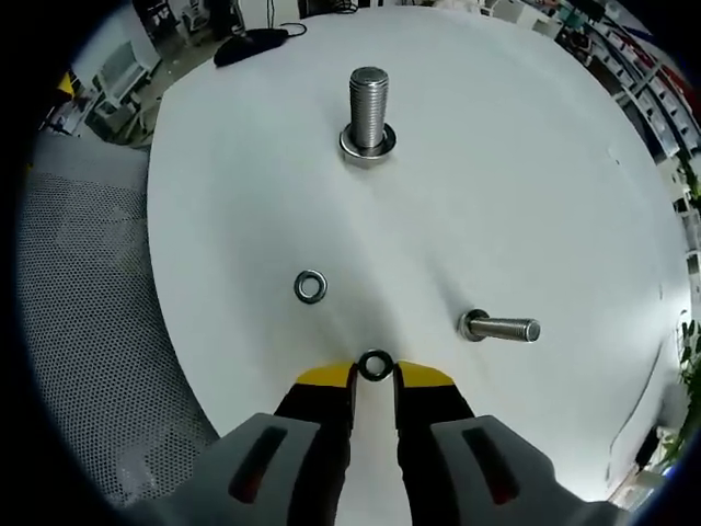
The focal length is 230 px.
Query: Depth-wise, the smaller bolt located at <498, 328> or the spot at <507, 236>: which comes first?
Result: Measured from the camera, the closer of the smaller bolt located at <498, 328> and the spot at <507, 236> is the smaller bolt located at <498, 328>.
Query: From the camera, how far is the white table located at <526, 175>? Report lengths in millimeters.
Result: The camera sees the white table located at <526, 175> at a depth of 154 mm.
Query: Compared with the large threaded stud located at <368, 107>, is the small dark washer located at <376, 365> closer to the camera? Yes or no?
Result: No
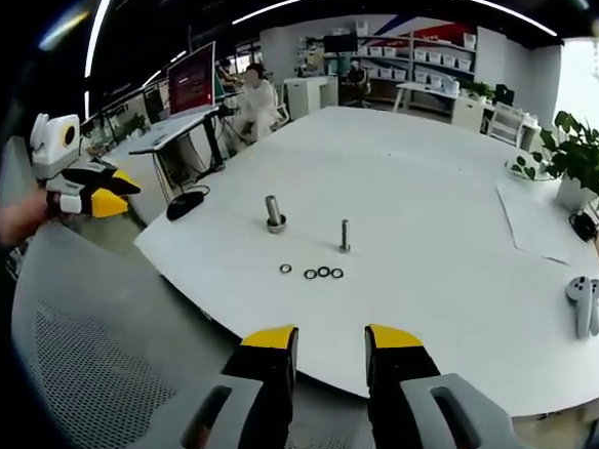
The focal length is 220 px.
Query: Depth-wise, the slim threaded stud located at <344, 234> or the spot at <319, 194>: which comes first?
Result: Measured from the camera, the closer of the slim threaded stud located at <344, 234> and the spot at <319, 194> is the slim threaded stud located at <344, 234>.
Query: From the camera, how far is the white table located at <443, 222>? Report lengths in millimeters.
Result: The camera sees the white table located at <443, 222> at a depth of 347 mm.
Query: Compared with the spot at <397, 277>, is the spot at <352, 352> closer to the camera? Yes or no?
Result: Yes
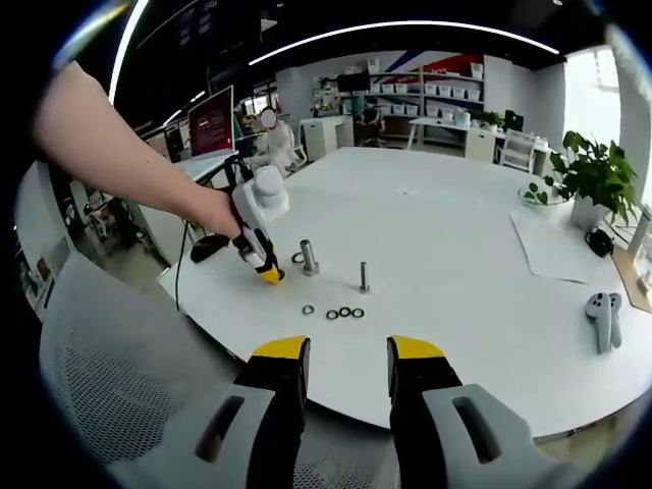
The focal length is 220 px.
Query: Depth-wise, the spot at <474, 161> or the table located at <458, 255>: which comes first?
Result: Measured from the camera, the closer of the spot at <474, 161> and the table located at <458, 255> is the table located at <458, 255>.
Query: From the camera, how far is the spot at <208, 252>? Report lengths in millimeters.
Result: The camera sees the spot at <208, 252> at a depth of 475 mm.
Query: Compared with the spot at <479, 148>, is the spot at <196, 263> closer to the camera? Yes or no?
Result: Yes
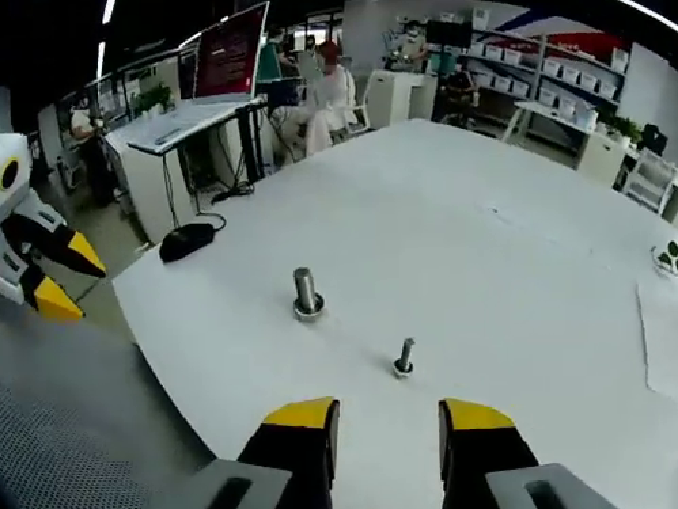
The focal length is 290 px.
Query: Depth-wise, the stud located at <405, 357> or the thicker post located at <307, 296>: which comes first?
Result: Measured from the camera, the closer of the stud located at <405, 357> and the thicker post located at <307, 296> is the stud.
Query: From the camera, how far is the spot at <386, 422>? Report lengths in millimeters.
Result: The camera sees the spot at <386, 422> at a depth of 233 mm.
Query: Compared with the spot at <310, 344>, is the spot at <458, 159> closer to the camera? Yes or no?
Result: No
